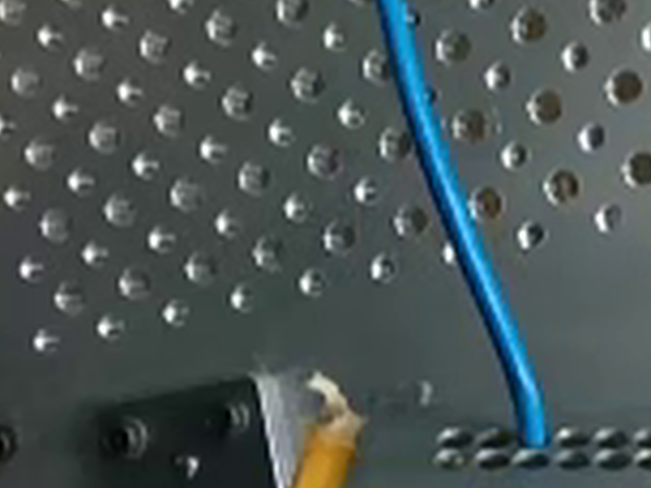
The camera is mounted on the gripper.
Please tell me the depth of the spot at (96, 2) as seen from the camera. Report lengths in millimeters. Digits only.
361
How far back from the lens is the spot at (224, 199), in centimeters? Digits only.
34.6
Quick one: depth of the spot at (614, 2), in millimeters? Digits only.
305
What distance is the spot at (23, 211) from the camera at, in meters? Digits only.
0.371
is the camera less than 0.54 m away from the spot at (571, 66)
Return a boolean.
true
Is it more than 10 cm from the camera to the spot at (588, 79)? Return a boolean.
true
